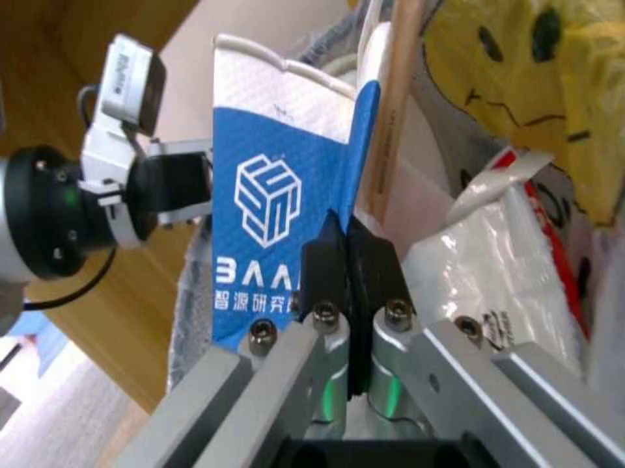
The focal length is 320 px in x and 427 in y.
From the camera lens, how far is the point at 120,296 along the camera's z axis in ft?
2.001

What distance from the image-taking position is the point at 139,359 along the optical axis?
0.629 metres
